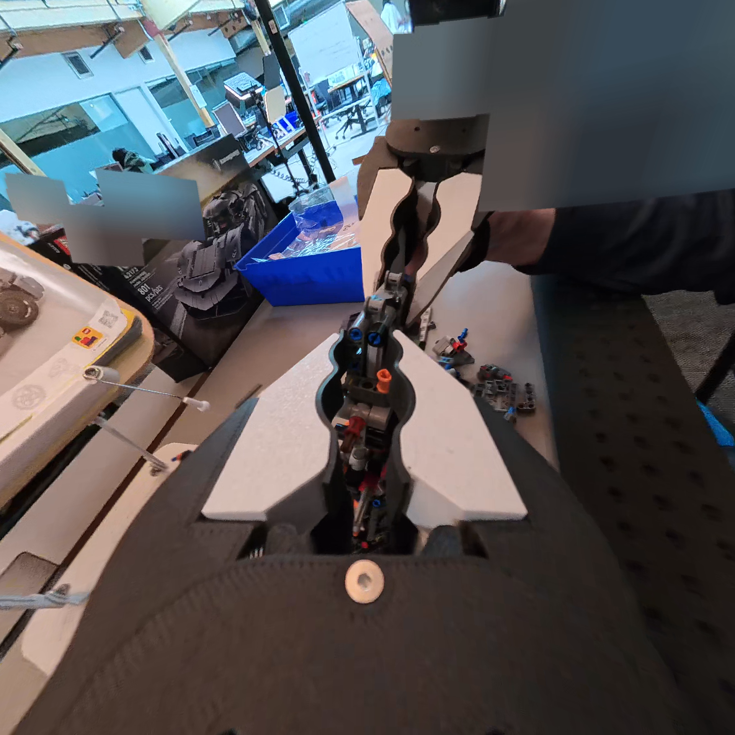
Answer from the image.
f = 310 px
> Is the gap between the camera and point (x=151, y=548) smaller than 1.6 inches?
no
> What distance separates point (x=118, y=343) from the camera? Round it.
It's roughly 28 centimeters from the lens.
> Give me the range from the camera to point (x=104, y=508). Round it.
Somewhere near 40 centimeters.
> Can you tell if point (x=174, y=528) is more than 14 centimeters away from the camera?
no
